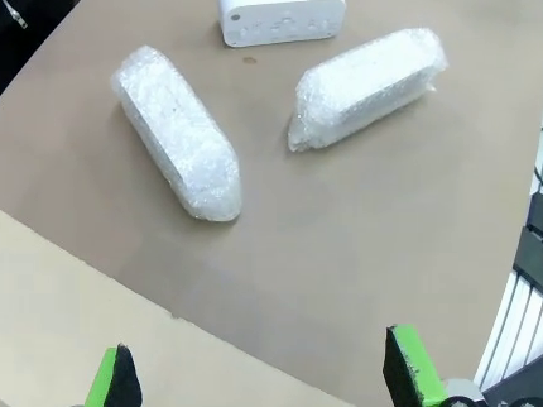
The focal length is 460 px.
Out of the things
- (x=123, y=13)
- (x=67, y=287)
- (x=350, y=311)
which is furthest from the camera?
(x=123, y=13)

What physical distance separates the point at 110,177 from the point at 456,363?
0.39m

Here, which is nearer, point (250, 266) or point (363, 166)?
point (250, 266)

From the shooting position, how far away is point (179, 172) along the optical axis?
14.43 inches

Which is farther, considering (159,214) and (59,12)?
(59,12)

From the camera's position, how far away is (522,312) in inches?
22.79

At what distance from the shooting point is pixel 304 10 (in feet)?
1.52

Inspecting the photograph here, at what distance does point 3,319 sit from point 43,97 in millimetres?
281

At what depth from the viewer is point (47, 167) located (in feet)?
1.43

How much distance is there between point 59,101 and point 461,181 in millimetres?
451

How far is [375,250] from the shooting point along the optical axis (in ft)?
1.44

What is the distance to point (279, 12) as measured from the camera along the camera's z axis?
1.499 feet

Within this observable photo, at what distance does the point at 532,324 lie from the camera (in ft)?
1.88

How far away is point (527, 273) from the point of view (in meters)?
0.59

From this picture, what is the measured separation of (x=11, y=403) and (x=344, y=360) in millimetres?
284

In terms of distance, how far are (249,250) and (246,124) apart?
0.13 meters

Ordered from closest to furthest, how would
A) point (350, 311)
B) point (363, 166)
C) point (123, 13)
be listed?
1. point (350, 311)
2. point (363, 166)
3. point (123, 13)

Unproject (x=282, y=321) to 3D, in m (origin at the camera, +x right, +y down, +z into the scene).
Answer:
(0.011, 0.107, 0.408)

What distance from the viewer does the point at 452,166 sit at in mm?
479

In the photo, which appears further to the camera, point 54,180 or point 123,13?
point 123,13

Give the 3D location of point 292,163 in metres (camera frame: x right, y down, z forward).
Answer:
(0.021, -0.040, 0.461)

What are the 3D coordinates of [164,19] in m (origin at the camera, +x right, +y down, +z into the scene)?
(-0.125, -0.222, 0.510)

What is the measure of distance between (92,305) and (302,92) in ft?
0.83
